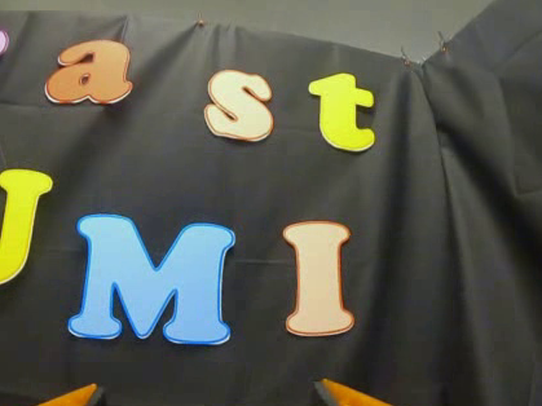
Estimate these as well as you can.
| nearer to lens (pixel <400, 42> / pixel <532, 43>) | pixel <532, 43> |
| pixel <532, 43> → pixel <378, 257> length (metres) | 0.773 |
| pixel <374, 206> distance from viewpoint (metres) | 1.132 |
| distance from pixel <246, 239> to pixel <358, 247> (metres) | 0.302 |
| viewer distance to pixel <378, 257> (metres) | 1.077 |
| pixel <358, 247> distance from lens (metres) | 1.079 |
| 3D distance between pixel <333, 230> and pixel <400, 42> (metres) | 2.631 |
